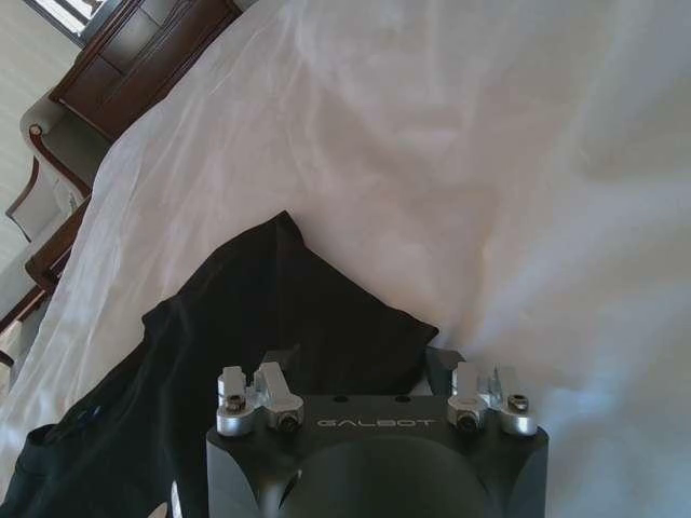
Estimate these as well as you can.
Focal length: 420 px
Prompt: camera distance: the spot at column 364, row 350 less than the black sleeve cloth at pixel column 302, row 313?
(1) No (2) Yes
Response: 2

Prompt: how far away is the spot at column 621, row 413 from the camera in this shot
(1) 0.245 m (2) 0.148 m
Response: 2

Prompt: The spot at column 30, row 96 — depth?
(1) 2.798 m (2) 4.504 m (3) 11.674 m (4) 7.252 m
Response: 1

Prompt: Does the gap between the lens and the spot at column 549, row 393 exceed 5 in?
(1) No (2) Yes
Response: 2

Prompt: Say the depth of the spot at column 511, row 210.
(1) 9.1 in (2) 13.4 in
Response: 1

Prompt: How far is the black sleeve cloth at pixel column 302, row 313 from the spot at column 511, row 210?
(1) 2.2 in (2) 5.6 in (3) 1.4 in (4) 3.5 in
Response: 2

